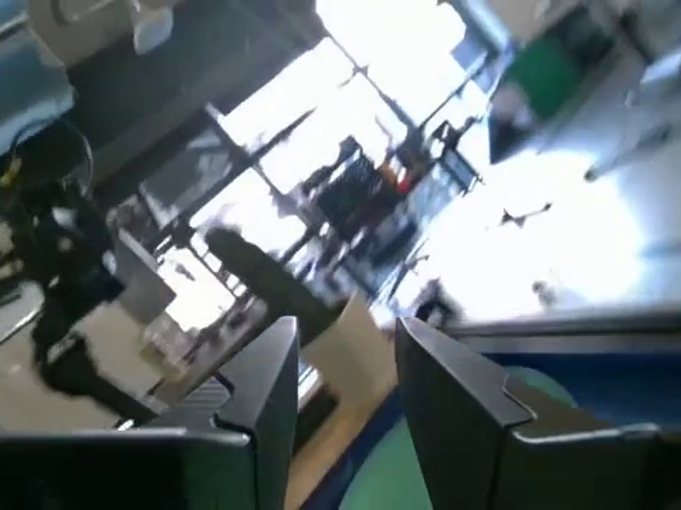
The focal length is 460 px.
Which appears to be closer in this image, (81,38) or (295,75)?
(81,38)

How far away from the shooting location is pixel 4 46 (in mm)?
2273

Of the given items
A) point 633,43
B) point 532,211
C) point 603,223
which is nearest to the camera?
point 603,223

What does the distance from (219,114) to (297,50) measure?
2.649 feet

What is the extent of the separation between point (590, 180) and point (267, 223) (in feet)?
6.977

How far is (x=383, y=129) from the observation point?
11.611 feet

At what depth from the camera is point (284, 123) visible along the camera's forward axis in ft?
10.930

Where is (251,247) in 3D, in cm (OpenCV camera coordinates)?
(-12.8, -1.1, 64.9)

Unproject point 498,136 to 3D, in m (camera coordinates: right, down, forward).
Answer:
(1.265, -0.957, 3.814)

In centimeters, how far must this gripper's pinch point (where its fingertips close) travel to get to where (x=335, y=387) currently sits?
60.5

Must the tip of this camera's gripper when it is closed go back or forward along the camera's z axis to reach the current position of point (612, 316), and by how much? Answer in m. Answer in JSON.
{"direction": "forward", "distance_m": 0.339}

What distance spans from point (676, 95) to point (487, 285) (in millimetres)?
1745

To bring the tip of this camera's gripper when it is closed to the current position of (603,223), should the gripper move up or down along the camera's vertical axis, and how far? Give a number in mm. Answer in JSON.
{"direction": "up", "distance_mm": 187}

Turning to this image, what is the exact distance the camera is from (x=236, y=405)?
6.2 cm

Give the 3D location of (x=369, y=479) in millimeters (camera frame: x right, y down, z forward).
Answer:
(29, 235, 481)

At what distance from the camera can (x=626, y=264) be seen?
2.104 m

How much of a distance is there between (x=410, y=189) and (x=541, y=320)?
298.4 cm

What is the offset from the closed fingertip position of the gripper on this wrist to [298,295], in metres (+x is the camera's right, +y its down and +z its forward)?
(-0.064, 0.039, 0.550)

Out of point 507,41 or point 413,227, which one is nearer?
point 413,227

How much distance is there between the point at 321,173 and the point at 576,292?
1.808m

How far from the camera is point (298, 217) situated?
3.192m

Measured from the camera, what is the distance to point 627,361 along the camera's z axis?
390 millimetres

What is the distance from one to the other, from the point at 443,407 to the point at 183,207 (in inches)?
124.33

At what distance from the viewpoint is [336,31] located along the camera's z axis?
3.564m

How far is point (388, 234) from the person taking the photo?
3.336 meters

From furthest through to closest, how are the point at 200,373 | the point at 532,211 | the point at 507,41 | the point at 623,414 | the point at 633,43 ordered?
the point at 507,41 → the point at 633,43 → the point at 532,211 → the point at 200,373 → the point at 623,414

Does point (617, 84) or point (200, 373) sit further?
point (617, 84)
